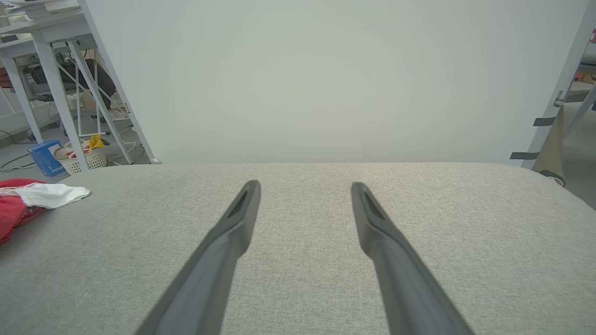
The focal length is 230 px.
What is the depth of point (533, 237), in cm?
26.4
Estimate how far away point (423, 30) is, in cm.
47.3
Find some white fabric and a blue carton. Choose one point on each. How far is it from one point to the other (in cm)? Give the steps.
White fabric: at (48, 196), depth ≈ 39.9 cm
Blue carton: at (40, 151), depth ≈ 134.2 cm
Difference in the image plane ≈ 113.9 cm
Depth difference = 134.2 - 39.9 = 94.3 cm
Distance = √(difference in the image plane² + depth difference²) = √(113.9² + 94.3²) = 147.9 cm
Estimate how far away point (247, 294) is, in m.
0.235
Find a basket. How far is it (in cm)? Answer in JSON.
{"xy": [94, 155], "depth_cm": 130.2}
